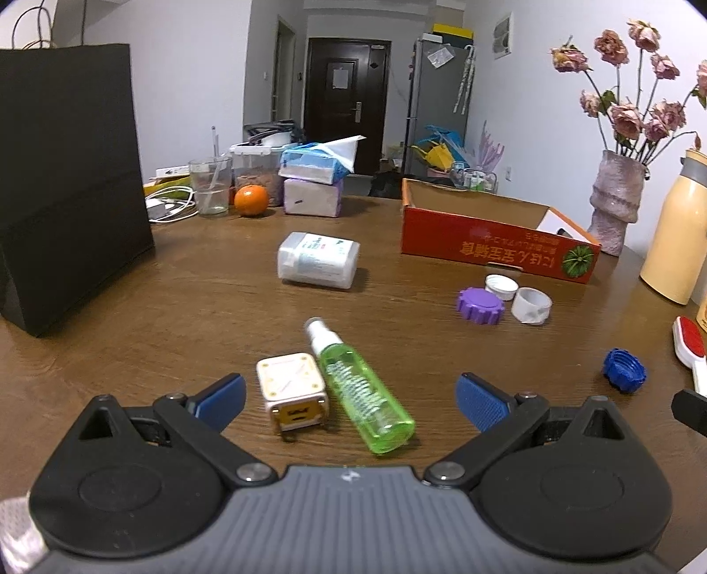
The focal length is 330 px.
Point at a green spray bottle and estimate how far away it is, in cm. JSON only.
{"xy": [360, 389], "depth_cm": 20.7}
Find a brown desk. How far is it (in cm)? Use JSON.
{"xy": [133, 309], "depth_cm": 30.4}
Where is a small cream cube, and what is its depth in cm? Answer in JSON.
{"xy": [294, 395], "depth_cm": 19.3}
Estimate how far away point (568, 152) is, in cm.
113.3
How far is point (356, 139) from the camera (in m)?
0.569
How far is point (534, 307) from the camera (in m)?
0.323
